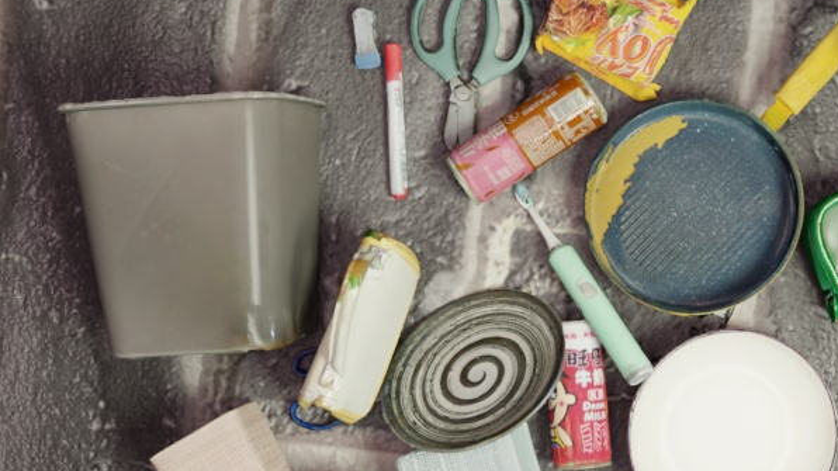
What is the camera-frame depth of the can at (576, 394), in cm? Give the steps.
Opposite edges: (571, 320), (583, 469)
Real span parallel to the image plane ≈ 13.6 cm
Apparent span = √((583 - 571)² + (469 - 320)²) = 149 px
Focal length ≈ 1290 px
Distance from the camera = focal length × real span / apparent span = 1290 × 13.6 / 149 = 117.7 cm
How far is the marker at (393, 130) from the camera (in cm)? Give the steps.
Opposite edges: (391, 42), (399, 199)
Real span parallel to the image plane ≈ 14.8 cm
Apparent span = √((399 - 391)² + (199 - 42)²) = 157 px
Distance from the camera = focal length × real span / apparent span = 1290 × 14.8 / 157 = 121.6 cm
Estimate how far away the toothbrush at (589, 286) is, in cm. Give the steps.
Opposite edges: (514, 186), (644, 382)
Real span parallel to the image plane ≈ 21.2 cm
Apparent span = √((644 - 514)² + (382 - 186)²) = 235 px
Distance from the camera = focal length × real span / apparent span = 1290 × 21.2 / 235 = 116.4 cm
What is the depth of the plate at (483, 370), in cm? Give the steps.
Opposite edges: (388, 370), (560, 370)
Real span parallel to the image plane ≈ 15.3 cm
Apparent span = 560 - 388 = 172 px
Distance from the camera = focal length × real span / apparent span = 1290 × 15.3 / 172 = 114.8 cm
